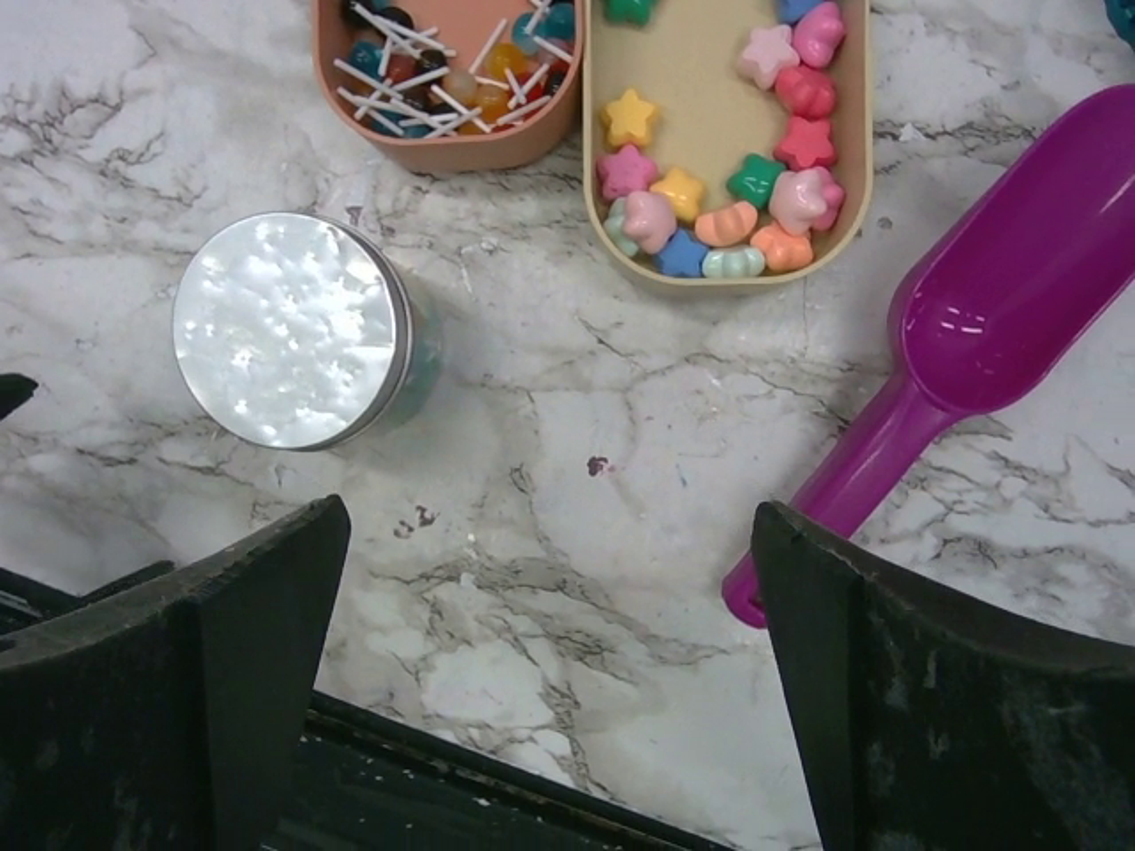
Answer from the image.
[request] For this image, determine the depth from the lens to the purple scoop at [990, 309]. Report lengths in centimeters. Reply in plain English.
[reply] From where the picture was taken, the purple scoop at [990, 309] is about 26.1 centimeters away.
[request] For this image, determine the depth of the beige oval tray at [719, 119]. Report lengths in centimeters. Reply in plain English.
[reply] From where the picture was taken, the beige oval tray at [719, 119] is about 28.3 centimeters away.
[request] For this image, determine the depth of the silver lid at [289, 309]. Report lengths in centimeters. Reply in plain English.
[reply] From where the picture was taken, the silver lid at [289, 309] is about 24.0 centimeters away.
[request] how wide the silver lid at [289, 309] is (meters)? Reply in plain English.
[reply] The breadth of the silver lid at [289, 309] is about 0.084 meters.
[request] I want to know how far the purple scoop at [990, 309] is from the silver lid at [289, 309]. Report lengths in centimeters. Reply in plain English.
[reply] The Euclidean distance from the purple scoop at [990, 309] to the silver lid at [289, 309] measures 25.7 centimeters.
